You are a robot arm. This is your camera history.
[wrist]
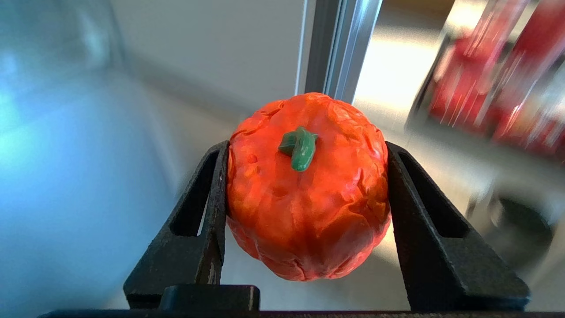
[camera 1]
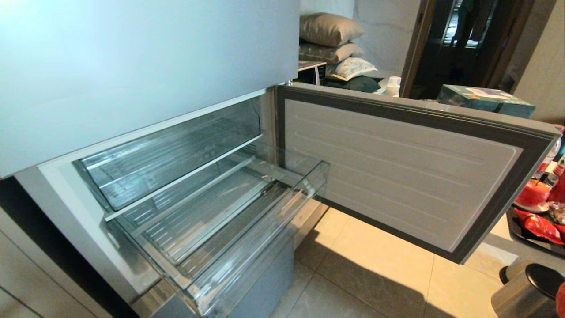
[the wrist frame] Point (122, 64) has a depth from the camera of 49.5cm.
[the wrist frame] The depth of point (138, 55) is 45.5cm.
